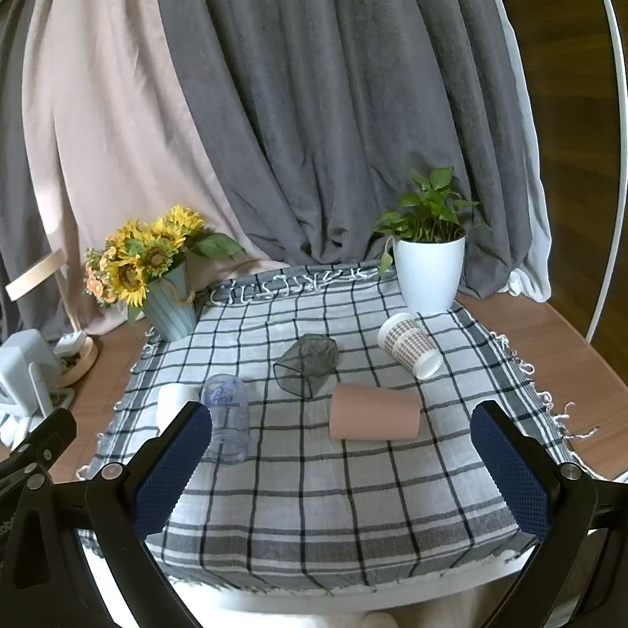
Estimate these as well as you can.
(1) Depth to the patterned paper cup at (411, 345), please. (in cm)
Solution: around 45.5 centimetres
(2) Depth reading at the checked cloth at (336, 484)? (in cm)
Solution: around 33.6 centimetres
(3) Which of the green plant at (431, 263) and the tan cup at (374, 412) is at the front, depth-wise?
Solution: the tan cup
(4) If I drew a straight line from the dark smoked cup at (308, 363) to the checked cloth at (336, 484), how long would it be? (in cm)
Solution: around 23.1 centimetres
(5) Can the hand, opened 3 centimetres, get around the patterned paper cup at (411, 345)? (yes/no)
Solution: no
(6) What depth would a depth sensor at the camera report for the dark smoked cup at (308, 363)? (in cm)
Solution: around 52.9 centimetres
